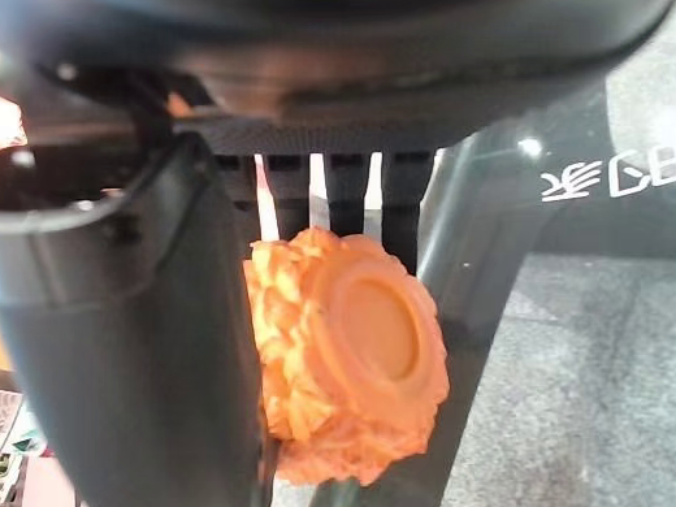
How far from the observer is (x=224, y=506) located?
0.07 metres

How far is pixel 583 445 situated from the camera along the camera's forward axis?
0.523 feet

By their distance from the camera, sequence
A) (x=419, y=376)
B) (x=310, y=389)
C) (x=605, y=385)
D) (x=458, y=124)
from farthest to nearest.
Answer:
(x=605, y=385)
(x=419, y=376)
(x=310, y=389)
(x=458, y=124)

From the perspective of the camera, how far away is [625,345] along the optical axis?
6.44 inches

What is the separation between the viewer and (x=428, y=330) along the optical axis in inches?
4.64

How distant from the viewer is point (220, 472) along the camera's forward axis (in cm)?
6.6

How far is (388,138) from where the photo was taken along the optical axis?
0.244 ft

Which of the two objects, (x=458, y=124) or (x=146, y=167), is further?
(x=458, y=124)

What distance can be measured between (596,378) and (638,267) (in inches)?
1.98

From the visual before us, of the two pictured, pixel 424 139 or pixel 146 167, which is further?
pixel 424 139

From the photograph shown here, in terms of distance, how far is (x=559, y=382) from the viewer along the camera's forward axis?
0.577 feet

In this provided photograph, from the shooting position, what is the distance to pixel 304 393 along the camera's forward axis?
3.54 inches

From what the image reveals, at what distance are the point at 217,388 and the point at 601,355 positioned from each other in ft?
0.55

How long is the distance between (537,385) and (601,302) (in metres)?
0.04

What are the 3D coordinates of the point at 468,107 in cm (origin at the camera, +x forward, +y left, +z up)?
(6.4, -2.0, 2.3)

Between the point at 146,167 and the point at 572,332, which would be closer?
the point at 146,167

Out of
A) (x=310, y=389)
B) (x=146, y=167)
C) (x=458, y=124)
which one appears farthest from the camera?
(x=310, y=389)

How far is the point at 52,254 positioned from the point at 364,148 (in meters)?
0.06

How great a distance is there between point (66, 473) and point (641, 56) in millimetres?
291

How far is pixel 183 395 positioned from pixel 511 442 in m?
0.17

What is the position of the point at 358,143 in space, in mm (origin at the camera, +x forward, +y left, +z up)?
(76, -4, 21)

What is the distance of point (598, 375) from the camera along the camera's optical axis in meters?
0.17

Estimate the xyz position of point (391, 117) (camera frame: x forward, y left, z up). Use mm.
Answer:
(65, -9, 22)
